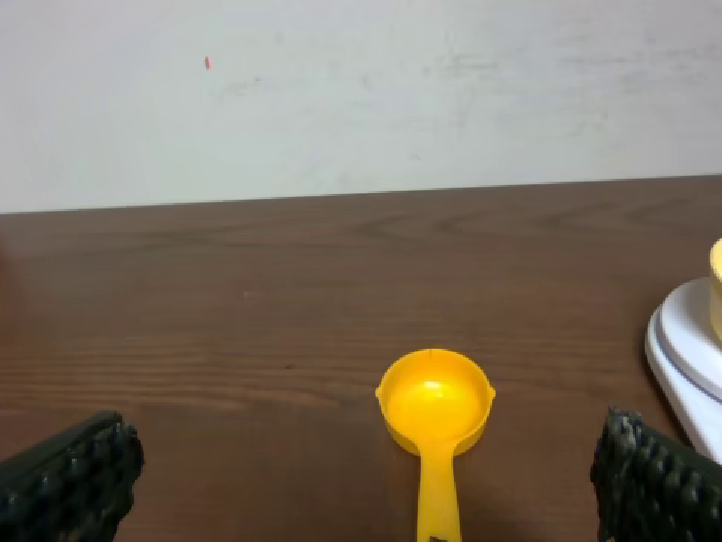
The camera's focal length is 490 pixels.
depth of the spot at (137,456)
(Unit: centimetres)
Estimated at 10.3 centimetres.
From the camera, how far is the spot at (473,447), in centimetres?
28.5 centimetres.
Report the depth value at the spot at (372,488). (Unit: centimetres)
It's roughly 26.9 centimetres from the lens.
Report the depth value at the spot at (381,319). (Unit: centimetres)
About 39.6 centimetres from the camera.
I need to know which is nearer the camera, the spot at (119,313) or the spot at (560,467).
It's the spot at (560,467).
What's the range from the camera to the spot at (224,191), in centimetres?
62.3 centimetres, roughly.
